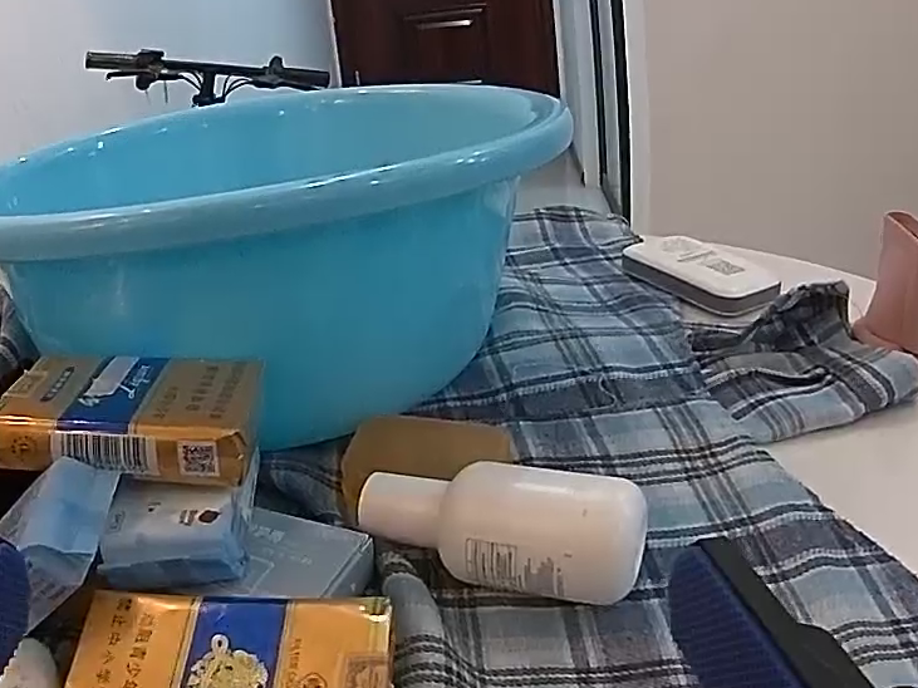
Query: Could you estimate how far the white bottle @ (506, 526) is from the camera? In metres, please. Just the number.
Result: 0.214
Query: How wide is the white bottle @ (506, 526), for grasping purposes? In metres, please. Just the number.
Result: 0.038
